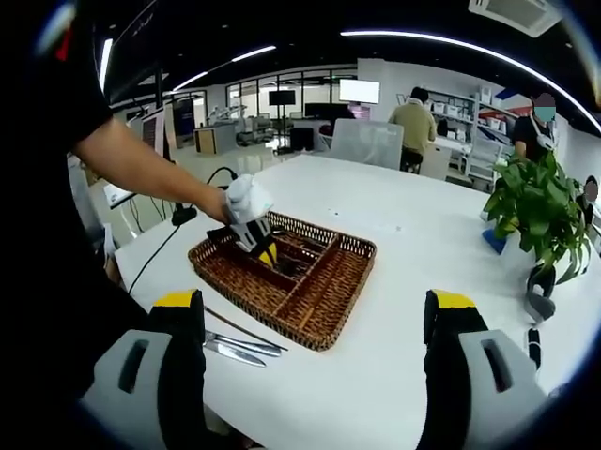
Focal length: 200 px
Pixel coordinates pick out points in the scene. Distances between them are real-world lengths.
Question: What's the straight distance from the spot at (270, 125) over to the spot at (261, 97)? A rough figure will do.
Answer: 116 centimeters

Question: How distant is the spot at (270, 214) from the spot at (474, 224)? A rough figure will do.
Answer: 72 centimeters

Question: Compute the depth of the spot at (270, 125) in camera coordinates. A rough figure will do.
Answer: 533 centimeters

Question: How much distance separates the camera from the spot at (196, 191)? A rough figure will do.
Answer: 31 centimeters

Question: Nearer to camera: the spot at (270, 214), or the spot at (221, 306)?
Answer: the spot at (221, 306)

